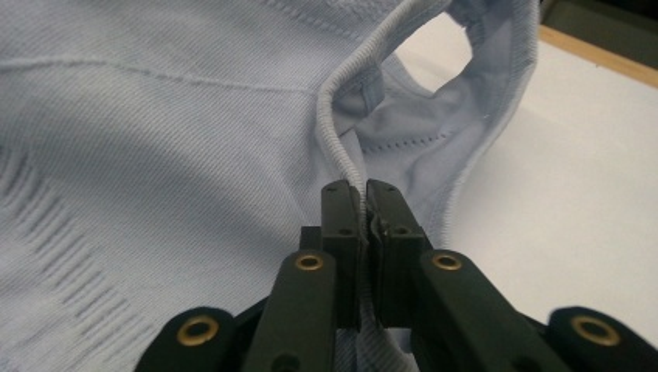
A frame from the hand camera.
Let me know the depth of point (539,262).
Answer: 15.1 centimetres.
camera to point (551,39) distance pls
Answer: 35.3 centimetres.
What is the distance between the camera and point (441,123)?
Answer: 20.0 centimetres.
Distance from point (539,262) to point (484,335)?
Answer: 12.4 centimetres.
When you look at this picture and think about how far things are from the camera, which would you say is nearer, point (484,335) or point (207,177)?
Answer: Point (484,335).
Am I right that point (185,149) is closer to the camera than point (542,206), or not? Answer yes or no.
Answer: Yes.
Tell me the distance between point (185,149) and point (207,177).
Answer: 1.3 centimetres.
